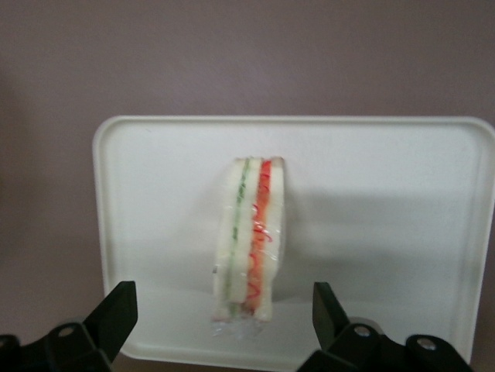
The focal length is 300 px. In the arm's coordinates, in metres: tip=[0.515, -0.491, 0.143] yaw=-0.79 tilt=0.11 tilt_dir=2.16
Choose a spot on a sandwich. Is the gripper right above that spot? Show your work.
Sandwich: at (252, 237)
Spot straight below the gripper: (243, 244)
Offset right in the image ≈ 0.006 m
Offset up in the image ≈ 0.004 m
Image right, in the arm's axes = (cos(yaw), sin(yaw)) = (cos(-0.79), sin(-0.79)) = (0.704, -0.710)
Image up, in the arm's axes = (-sin(yaw), cos(yaw)) = (0.710, 0.704)
Move = offset right · image right + offset up · image up = 0.006 · (0.704, -0.710) + 0.004 · (0.710, 0.704) = (0.007, -0.001) m
Target = tip + move = (0.515, -0.491) + (0.007, -0.001) = (0.522, -0.492) m
Distance to move = √(0.007² + (-0.001)²) = 0.007 m
Lined up (within 0.02 m)? 0.007 < 0.02, so yes
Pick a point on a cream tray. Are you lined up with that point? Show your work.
Cream tray: at (387, 232)
Spot straight below the gripper: (243, 244)
Offset right in the image ≈ 0.132 m
Offset up in the image ≈ -0.008 m, ignoring height (the point only appears above the landing spot because of the viewpoint)
Image right, in the arm's axes = (cos(yaw), sin(yaw)) = (cos(-0.79), sin(-0.79)) = (0.704, -0.710)
Image up, in the arm's axes = (-sin(yaw), cos(yaw)) = (0.710, 0.704)
Move = offset right · image right + offset up · image up = 0.132 · (0.704, -0.710) + (-0.008) · (0.710, 0.704) = (0.087, -0.099) m
Target = tip + move = (0.515, -0.491) + (0.087, -0.099) = (0.602, -0.590) m
Distance to move = √(0.087² + (-0.099)²) = 0.132 m
Lined up (within 0.02 m)? 0.132 ≥ 0.02, so no
